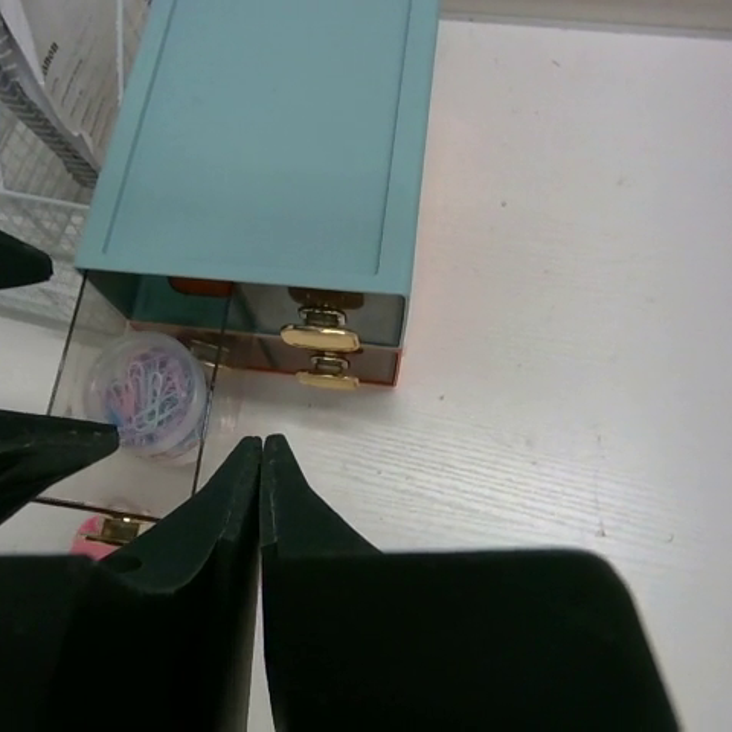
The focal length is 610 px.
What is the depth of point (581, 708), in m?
0.029
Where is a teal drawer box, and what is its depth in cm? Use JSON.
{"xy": [267, 156], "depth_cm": 29.9}
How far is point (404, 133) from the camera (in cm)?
29.0
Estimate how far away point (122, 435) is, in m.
0.291
